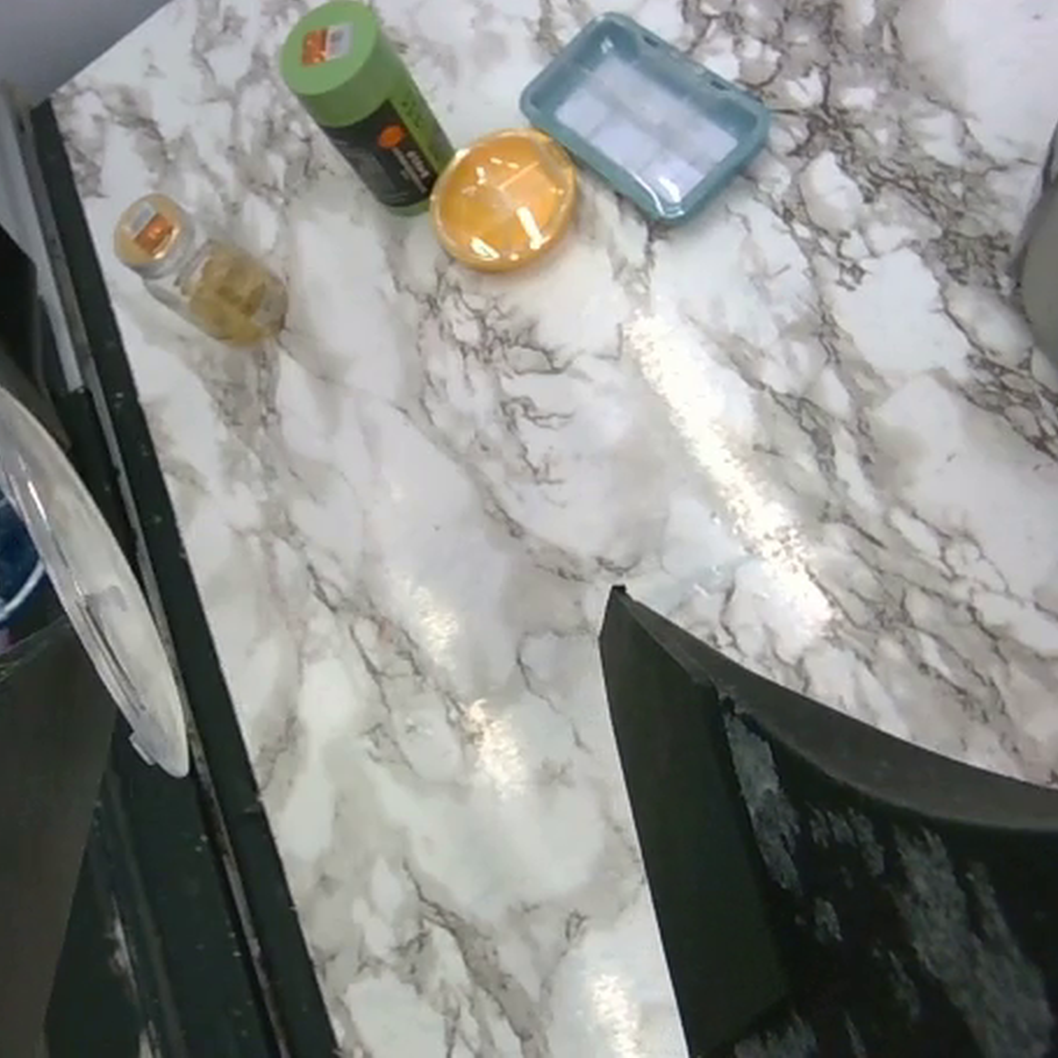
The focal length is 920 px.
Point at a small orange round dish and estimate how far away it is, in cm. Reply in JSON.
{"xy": [508, 191], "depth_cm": 46.1}
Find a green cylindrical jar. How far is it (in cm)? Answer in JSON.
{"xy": [347, 75], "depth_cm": 39.9}
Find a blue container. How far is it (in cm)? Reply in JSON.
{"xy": [666, 129], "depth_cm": 43.8}
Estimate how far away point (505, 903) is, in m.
0.390
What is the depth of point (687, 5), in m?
0.458
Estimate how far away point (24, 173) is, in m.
0.636
